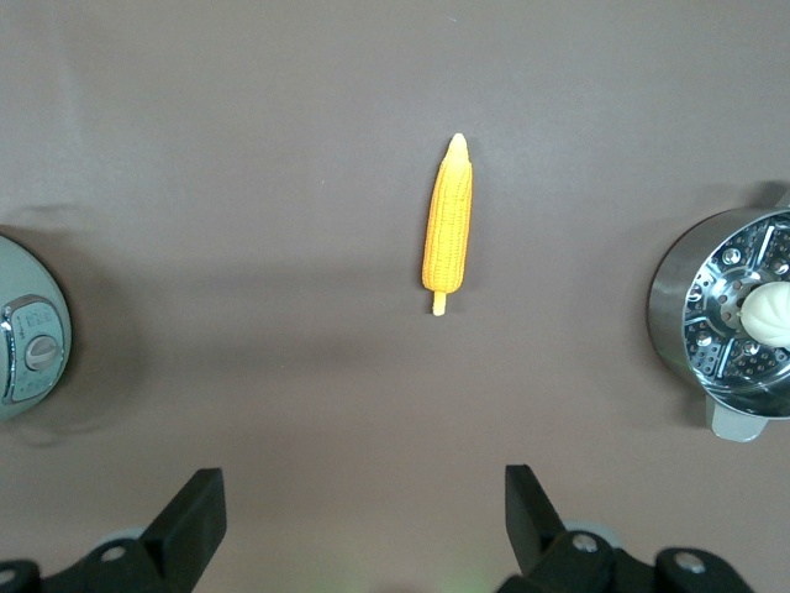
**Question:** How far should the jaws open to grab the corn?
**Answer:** The width of the corn is 4.6 centimeters.

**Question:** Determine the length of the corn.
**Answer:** The longest side of the corn is approximately 21.6 centimeters.

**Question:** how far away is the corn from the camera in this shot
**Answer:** The corn is at a depth of 54.5 centimeters.

